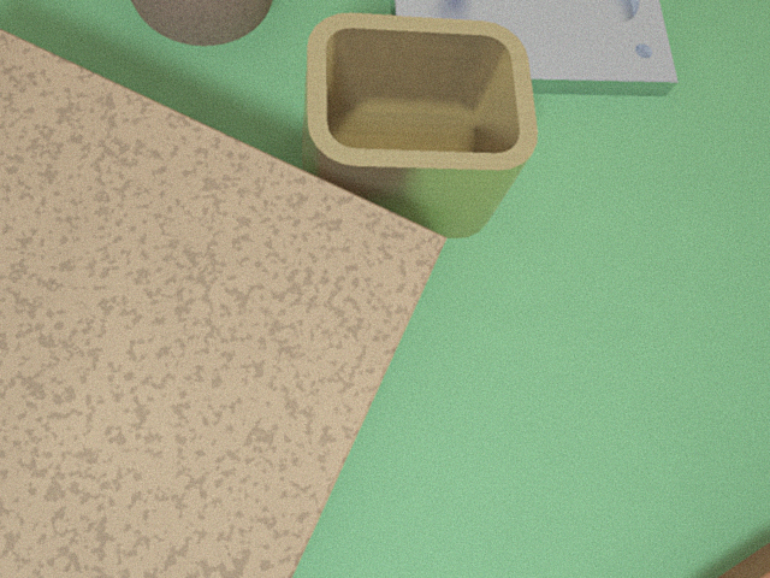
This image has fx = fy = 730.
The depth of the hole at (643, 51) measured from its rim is 3 mm.
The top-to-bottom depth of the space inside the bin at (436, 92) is 48 mm.
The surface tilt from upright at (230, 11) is 9°.
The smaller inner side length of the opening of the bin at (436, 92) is 45 mm.
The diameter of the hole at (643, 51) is 7 mm.
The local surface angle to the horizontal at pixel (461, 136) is 0°.
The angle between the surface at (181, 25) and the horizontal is 80°.
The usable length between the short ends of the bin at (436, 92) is 62 mm.
